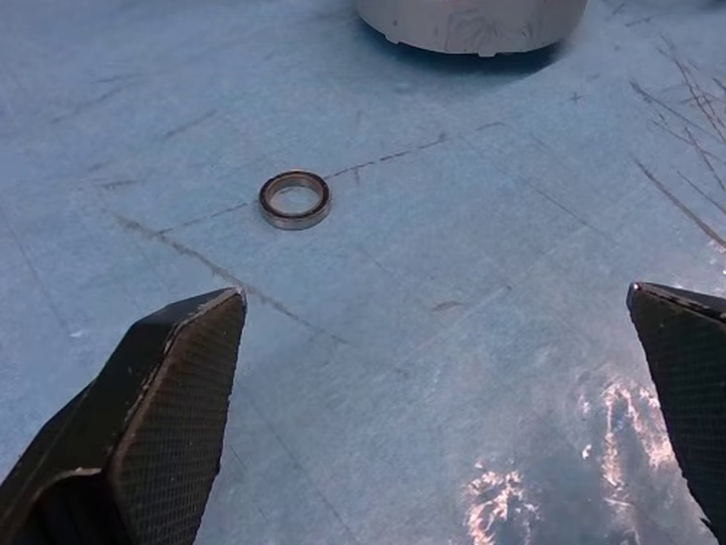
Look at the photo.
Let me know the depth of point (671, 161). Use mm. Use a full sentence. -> In camera coordinates, point (671, 161) has a depth of 174 mm.
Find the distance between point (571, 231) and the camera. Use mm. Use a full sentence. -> Measured from the camera, point (571, 231) is 158 mm away.
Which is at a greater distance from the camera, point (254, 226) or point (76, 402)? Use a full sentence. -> Between point (254, 226) and point (76, 402), the greater distance from the camera belongs to point (254, 226).
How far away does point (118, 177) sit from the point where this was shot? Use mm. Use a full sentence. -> Point (118, 177) sits 170 mm from the camera.
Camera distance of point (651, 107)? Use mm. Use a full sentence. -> Point (651, 107) appears at a camera distance of 189 mm.
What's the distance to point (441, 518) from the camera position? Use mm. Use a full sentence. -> From where the picture was taken, point (441, 518) is about 112 mm away.
